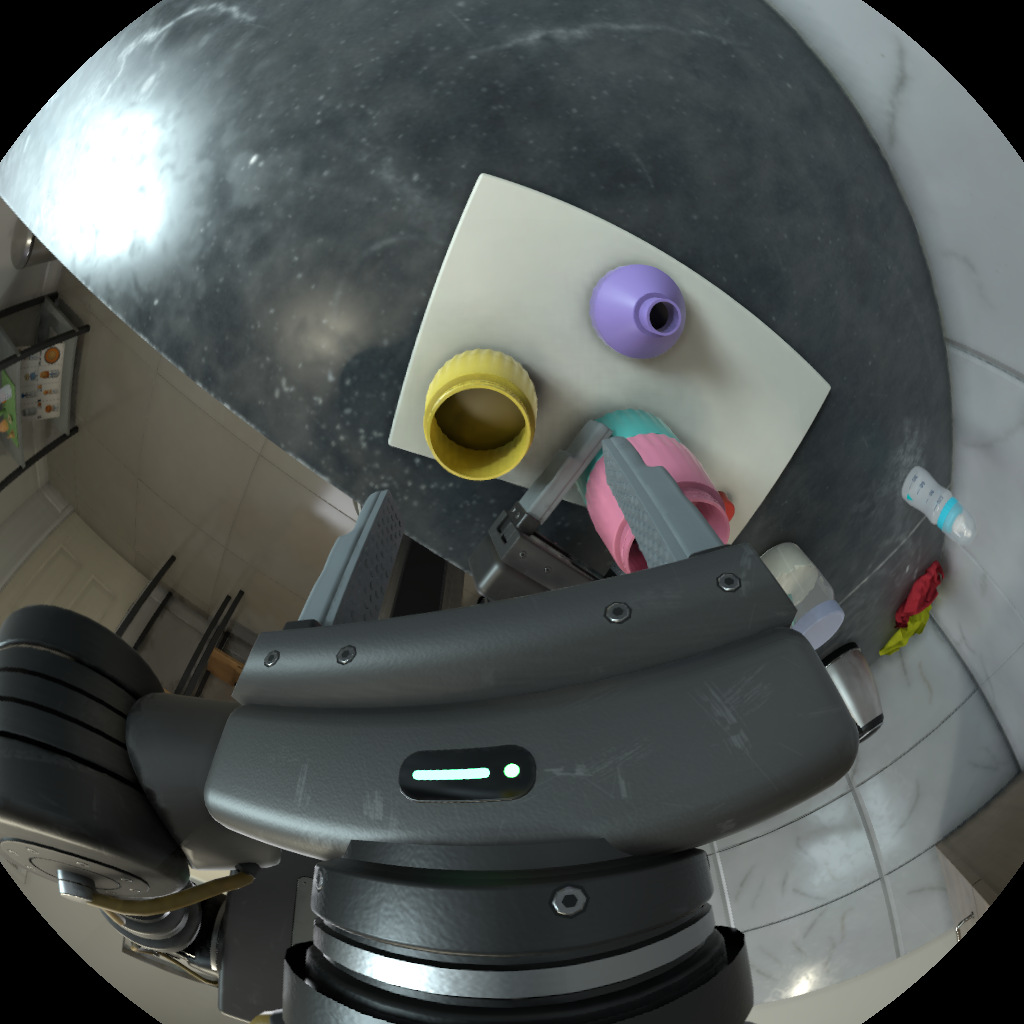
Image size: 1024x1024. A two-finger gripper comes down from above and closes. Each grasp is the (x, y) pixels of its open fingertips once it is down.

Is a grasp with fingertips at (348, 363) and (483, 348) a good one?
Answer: No

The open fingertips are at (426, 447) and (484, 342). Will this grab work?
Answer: Yes

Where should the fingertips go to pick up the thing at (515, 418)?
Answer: [[410, 405], [549, 420]]

